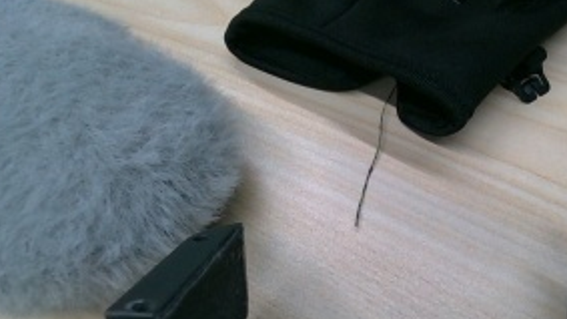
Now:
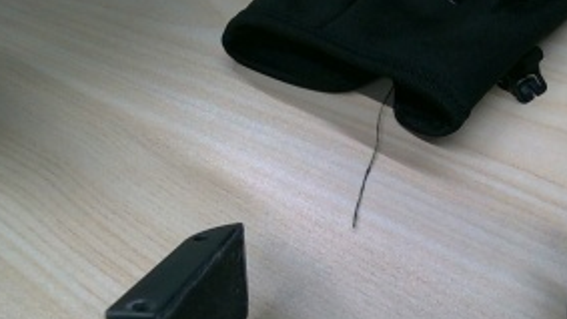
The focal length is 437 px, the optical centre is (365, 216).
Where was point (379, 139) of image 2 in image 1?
[382, 138]
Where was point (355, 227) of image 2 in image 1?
[358, 226]
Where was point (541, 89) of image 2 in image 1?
[545, 89]
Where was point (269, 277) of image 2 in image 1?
[271, 276]
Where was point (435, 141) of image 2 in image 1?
[438, 141]
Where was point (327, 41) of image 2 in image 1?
[330, 39]
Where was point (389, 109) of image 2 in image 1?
[392, 108]
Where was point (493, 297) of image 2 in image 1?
[496, 297]
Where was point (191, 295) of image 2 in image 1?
on the gripper
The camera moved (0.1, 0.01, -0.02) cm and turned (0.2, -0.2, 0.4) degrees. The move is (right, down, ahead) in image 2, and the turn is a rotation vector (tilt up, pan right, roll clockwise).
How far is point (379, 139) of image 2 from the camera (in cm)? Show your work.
In image 1: (382, 138)
Lens distortion: small
Corrected for the turn = (382, 138) rotated by (-0.2, 0.2, -0.4) degrees = (383, 139)
Shift in x = 383 − 379 = 4 px, too small to triangulate
Estimated depth ≈ 13.4 cm
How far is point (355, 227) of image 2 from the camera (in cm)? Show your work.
In image 1: (358, 226)
Lens distortion: small
Corrected for the turn = (358, 226) rotated by (-0.2, 0.2, -0.4) degrees = (360, 228)
Shift in x = 360 − 355 = 5 px, too small to triangulate
Estimated depth ≈ 11.9 cm
